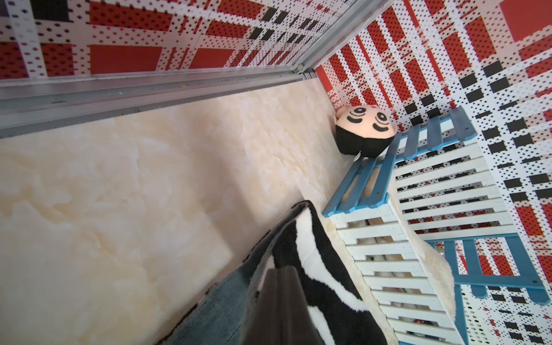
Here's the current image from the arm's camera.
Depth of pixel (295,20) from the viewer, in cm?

That's 34.0 cm.

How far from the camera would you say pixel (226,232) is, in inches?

Somewhere near 8.2 in.

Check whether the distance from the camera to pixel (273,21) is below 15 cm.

No.

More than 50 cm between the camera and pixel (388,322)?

No.

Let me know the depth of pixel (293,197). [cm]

Approximately 29.3 cm.

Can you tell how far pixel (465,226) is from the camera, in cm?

Its depth is about 47.8 cm.

